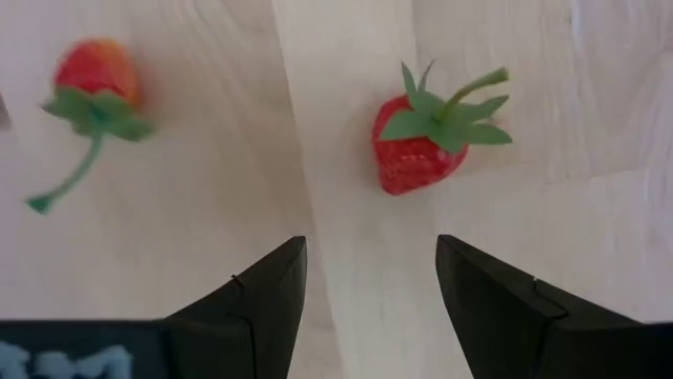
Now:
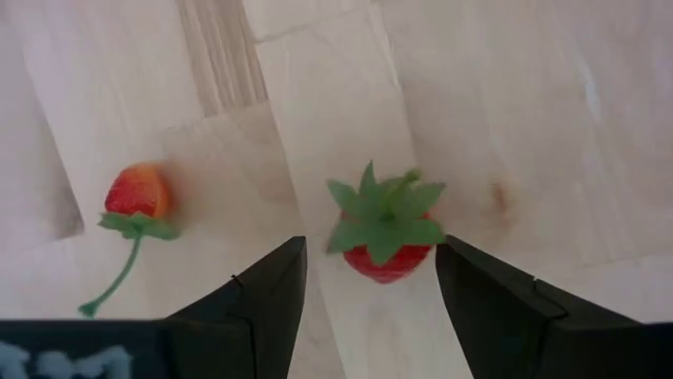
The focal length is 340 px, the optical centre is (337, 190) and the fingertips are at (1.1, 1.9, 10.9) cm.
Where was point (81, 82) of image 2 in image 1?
out of view
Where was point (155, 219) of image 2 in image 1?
[127, 104]
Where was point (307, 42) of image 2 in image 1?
out of view
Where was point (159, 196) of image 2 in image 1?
[128, 81]
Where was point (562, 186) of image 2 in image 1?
[541, 108]
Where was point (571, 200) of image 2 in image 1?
[546, 122]
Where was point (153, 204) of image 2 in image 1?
[122, 88]
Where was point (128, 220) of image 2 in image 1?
[90, 101]
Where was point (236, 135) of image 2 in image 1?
[226, 21]
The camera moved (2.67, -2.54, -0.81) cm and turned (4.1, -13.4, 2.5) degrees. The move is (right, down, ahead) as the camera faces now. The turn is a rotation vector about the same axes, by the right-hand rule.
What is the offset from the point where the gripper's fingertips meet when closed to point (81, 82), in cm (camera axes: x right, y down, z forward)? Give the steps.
Match in image 1: out of view, so can't triangulate
Depth ≈ 13.3 cm
Right of the camera ≈ -10.2 cm
Down from the camera ≈ -4.3 cm
From the fingertips = (right, down, depth) - fingertips = (-10.2, -4.3, 13.3) - (1.1, 1.9, 10.9) = (-11.3, -6.2, 2.4) cm
If I closed now, would that point be between the fingertips? no
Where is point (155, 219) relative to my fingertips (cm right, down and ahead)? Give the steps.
Match in image 1: (127, 104)
Lens distortion: small
Corrected for the turn = (127, 104) rotated by (-4.1, 13.4, -2.5) degrees = (224, 144)
Shift in y = 144 - 219 = -75 px
Pixels from centre = 144 - 190 = -46 px
Depth = (focal length * move down - pixels from centre * move ahead) / shift = (340 * (-2.54) - (-46) * (-0.81)) / (-75) = (-863.6 - 37.26) / (-75) = -900.86 / (-75) = 12.0 cm
Right of the camera = (x - centre x) * depth / focal length = (155 - 337) * 12.0 / 340 = -6.4 cm
Down from the camera = (y - centre y) * depth / focal length = (219 - 190) * 12.0 / 340 = 1.0 cm
From the fingertips = (right, down, depth) - fingertips = (-6.4, 1.0, 12.0) - (1.1, 1.9, 10.9) = (-7.5, -0.9, 1.1) cm
If I closed now, would that point be between the fingertips? no
